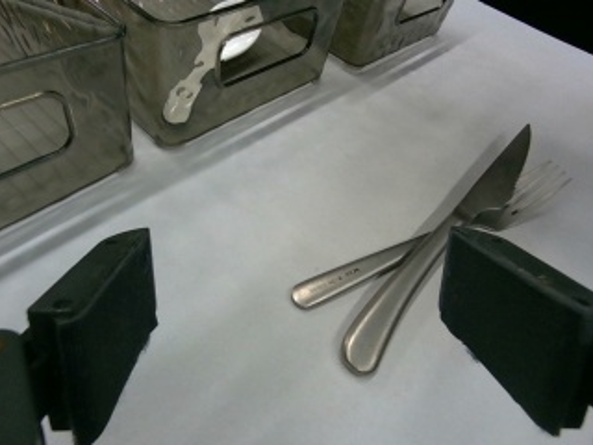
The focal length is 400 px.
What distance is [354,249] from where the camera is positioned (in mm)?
219

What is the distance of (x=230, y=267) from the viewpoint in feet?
0.64

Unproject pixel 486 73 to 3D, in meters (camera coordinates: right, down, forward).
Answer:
(0.175, -0.138, 0.385)

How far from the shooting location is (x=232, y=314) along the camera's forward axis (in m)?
0.18

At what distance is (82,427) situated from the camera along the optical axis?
6.6 cm

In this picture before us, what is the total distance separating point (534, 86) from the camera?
390mm

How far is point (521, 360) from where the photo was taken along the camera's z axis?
8.0cm

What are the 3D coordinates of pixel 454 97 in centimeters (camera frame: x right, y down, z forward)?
(13.1, -10.4, 34.4)

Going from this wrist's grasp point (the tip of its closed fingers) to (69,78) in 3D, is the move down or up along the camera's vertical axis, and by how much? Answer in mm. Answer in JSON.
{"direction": "up", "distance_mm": 65}

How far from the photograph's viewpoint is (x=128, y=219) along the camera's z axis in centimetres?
19.7

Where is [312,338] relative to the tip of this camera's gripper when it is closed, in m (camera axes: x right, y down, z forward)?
(0.006, 0.044, 0.068)

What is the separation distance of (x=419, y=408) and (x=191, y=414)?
0.10 metres

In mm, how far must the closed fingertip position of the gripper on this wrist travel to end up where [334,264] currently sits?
99

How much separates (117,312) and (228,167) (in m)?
0.17

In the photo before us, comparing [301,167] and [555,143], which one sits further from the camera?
[555,143]

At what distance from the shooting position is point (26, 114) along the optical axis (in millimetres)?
221

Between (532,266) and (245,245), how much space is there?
142 millimetres

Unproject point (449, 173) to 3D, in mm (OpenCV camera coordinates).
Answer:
(102, -33, 279)

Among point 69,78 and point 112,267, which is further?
point 69,78

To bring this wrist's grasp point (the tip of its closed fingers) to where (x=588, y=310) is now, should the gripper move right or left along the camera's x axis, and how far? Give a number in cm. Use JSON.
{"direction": "right", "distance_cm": 4.6}

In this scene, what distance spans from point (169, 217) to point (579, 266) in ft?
0.79

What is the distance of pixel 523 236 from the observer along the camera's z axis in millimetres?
256

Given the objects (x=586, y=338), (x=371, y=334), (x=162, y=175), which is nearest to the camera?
(x=586, y=338)

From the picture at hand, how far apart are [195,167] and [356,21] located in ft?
0.57

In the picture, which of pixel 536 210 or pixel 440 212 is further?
pixel 536 210

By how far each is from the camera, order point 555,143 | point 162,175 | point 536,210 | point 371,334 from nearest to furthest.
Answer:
point 371,334, point 162,175, point 536,210, point 555,143

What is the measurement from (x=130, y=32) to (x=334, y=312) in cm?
16.5
